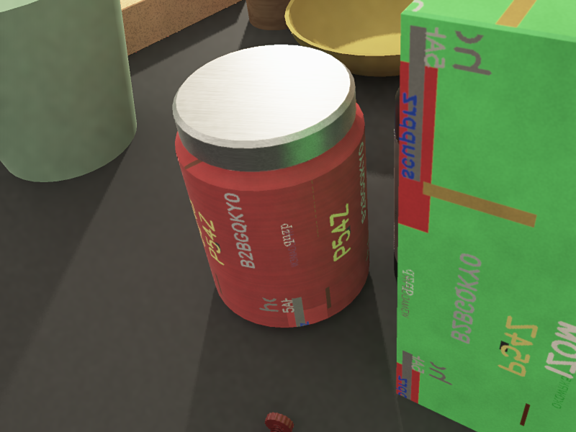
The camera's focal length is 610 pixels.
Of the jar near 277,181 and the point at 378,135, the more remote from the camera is the point at 378,135.
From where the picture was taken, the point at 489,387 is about 22.7 cm away.
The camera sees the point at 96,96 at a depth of 38.0 cm.
